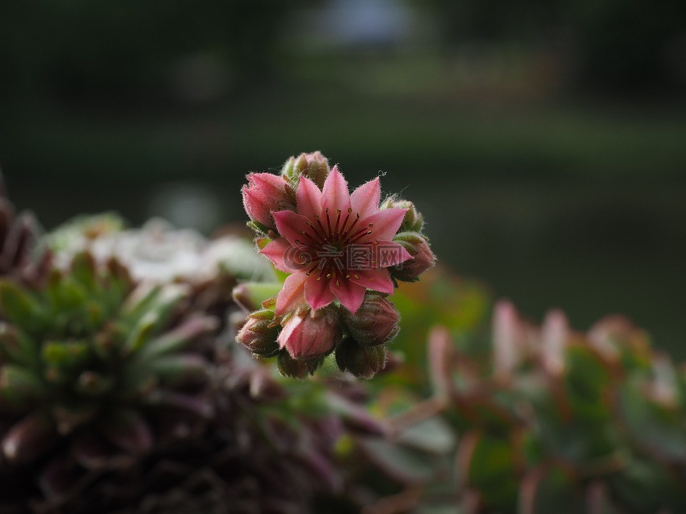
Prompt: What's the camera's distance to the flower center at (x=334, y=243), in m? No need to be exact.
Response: About 0.20m from the camera.

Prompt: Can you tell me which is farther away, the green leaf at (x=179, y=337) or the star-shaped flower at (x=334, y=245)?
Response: The green leaf sits farther back.

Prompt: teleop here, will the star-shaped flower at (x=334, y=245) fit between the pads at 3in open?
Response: Yep.

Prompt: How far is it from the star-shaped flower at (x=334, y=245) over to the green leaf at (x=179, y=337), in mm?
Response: My estimate is 83mm.

